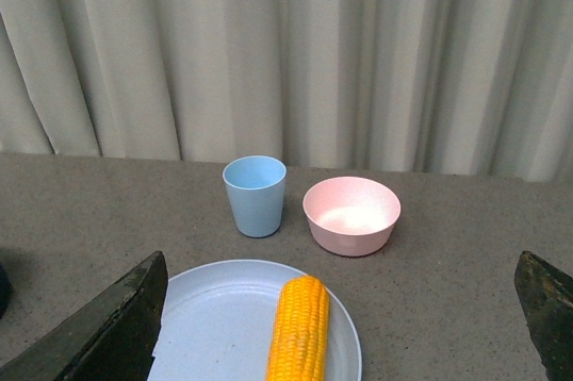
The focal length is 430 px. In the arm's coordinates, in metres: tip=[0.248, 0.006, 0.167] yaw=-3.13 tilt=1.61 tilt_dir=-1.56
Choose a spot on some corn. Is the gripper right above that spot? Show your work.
Corn: at (294, 380)
Where the gripper would land: below the picture
Error right in the picture ≈ -0.019 m
Error up in the picture ≈ 0.129 m
Picture right, in the arm's axes = (cos(yaw), sin(yaw)) = (cos(-3.13), sin(-3.13)) = (-1.000, -0.012)
Picture up, in the arm's axes = (-sin(yaw), cos(yaw)) = (0.012, -1.000)
Move = error right × picture right + error up × picture up = -0.019 × (-1.000, -0.012) + 0.129 × (0.012, -1.000) = (0.021, -0.129) m
Goal = tip + move = (0.248, 0.006) + (0.021, -0.129) = (0.269, -0.123) m
Distance to move = √(0.021² + (-0.129)²) = 0.131 m
Lined up (within 0.02 m)? 0.131 ≥ 0.02, so no
